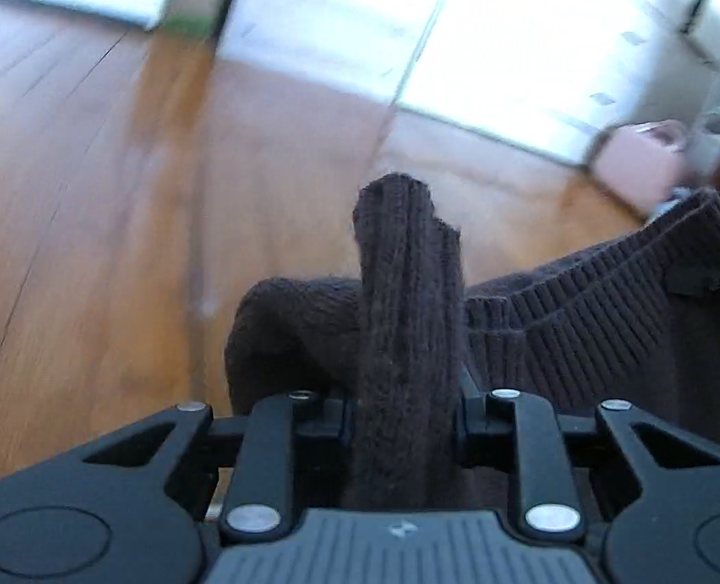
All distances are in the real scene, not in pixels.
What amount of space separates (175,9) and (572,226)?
0.975 metres

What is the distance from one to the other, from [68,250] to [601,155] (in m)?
1.448

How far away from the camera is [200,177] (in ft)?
1.727

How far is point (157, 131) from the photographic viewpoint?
58.0 cm

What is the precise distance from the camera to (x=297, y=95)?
948mm

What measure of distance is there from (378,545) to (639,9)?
160.3 centimetres

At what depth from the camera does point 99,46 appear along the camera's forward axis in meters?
0.782

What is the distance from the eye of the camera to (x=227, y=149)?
611 millimetres

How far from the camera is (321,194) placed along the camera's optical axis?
608mm

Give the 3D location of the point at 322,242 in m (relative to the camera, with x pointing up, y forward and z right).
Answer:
(0.050, 0.512, -0.038)

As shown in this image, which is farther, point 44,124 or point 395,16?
point 395,16

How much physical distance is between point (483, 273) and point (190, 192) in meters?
0.347

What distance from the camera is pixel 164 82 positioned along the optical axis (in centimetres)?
74.4

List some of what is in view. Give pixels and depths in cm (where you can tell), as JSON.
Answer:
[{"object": "wooden floor", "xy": [53, 172], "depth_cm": 42.3}, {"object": "pink bag", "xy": [641, 159], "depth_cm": 124.2}, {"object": "dark brown knitted sweater", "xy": [600, 323]}]

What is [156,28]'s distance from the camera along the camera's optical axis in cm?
98.0

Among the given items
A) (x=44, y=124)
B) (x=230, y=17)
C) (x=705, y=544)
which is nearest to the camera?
(x=705, y=544)

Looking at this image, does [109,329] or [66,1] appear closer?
[109,329]

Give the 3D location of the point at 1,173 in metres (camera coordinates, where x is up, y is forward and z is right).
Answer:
(0.107, 0.386, -0.343)
